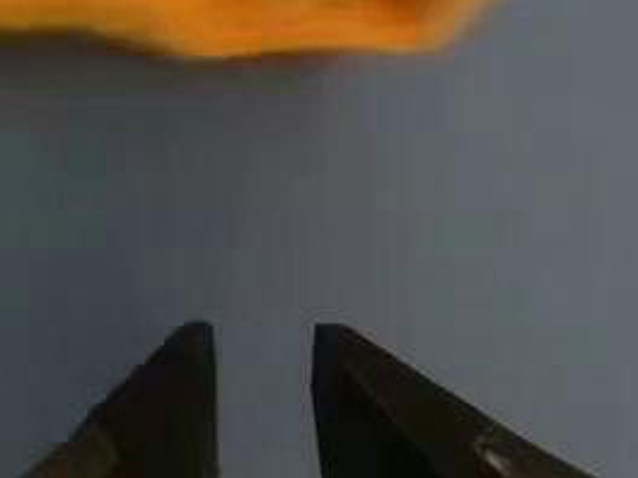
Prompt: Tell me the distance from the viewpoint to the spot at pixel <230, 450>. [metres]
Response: 0.117 metres

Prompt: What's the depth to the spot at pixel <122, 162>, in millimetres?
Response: 111 millimetres

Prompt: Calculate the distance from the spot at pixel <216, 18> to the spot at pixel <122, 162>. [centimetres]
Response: 2.5 centimetres

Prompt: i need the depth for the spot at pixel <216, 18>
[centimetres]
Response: 11.3 centimetres

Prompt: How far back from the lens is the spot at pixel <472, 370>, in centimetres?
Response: 14.1 centimetres

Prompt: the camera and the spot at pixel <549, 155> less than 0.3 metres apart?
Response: yep

